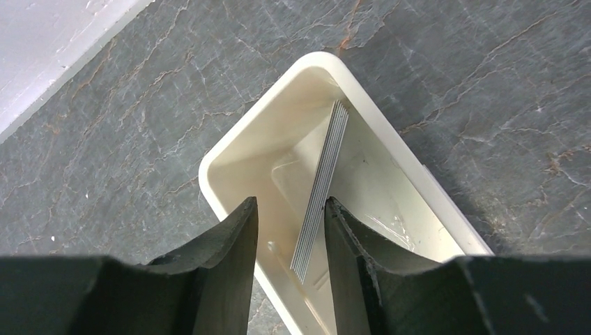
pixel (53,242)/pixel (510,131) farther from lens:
pixel (53,242)
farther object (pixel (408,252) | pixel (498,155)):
pixel (498,155)
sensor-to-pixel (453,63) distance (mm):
161
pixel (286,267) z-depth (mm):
161
